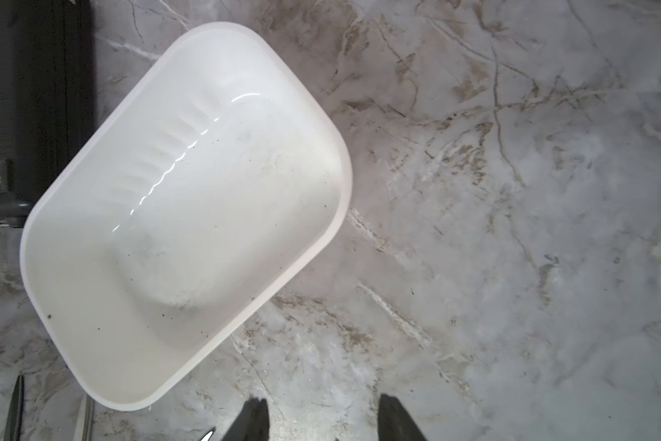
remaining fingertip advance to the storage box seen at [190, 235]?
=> around 18.1 centimeters
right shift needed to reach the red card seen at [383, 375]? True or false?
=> red card not found
